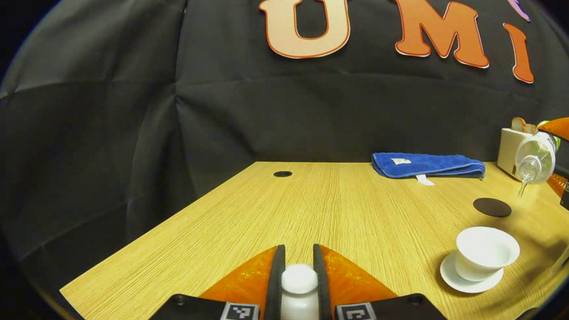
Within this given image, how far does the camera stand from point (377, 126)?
0.640 meters

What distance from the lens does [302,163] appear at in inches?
30.41

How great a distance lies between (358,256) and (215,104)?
2.294 feet

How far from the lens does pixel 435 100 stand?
52.9 cm

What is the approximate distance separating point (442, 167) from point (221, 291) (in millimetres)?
655

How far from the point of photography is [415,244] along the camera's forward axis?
24.3 centimetres

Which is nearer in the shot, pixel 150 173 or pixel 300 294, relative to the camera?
pixel 300 294

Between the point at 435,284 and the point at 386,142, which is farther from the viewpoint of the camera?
the point at 386,142

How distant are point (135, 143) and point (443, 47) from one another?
104.0cm

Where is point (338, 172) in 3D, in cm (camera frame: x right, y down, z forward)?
(17.3, 4.7, 64.2)

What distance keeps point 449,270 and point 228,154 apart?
2.542 ft

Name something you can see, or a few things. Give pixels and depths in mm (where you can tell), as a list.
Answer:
- counter (335, 209): 400 mm
- folded blue cloth (428, 165): 528 mm
- coaster (492, 207)
- teacup lid (299, 280): 100 mm

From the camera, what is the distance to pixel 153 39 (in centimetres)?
48.8

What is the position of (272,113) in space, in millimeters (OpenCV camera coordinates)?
(-43, -191, 731)

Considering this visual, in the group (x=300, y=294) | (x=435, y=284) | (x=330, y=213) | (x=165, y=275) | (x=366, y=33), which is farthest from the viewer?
(x=366, y=33)

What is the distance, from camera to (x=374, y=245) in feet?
0.866

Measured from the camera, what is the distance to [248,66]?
667 mm

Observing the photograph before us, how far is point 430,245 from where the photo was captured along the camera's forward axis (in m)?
0.231
